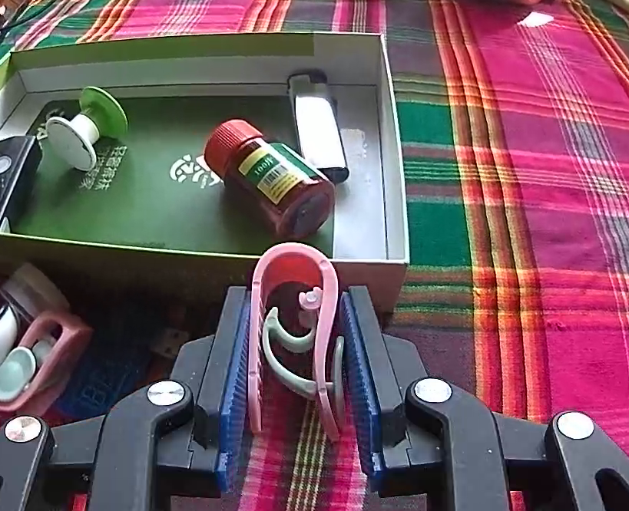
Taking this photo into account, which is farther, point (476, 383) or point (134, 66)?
point (134, 66)

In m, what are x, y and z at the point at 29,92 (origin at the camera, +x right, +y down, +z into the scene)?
(-0.198, -0.107, 0.270)

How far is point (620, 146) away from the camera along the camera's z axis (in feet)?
0.787

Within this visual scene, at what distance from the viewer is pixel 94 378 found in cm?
15.2

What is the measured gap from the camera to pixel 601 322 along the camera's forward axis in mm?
176

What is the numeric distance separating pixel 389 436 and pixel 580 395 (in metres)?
0.127

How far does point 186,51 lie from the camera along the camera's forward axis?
9.72 inches

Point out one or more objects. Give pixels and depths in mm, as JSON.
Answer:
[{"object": "black remote", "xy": [1, 180], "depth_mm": 191}, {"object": "green-and-white spool", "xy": [87, 126], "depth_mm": 213}, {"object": "red bottle", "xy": [272, 178], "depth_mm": 180}, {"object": "white lighter", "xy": [317, 126], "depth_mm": 228}, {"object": "pink clip", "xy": [291, 257], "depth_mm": 127}]

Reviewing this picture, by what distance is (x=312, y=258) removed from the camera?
0.409 feet

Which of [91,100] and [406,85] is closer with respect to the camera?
[91,100]

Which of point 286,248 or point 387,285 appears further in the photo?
point 387,285

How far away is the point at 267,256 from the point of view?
126mm

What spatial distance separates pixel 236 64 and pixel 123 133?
76 millimetres

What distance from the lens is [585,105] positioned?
0.857 feet

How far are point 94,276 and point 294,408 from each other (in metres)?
0.093

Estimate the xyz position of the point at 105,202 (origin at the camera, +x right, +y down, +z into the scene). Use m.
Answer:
(-0.102, -0.023, 0.214)

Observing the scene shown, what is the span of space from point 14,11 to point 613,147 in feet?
1.689

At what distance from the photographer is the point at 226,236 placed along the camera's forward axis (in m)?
0.204
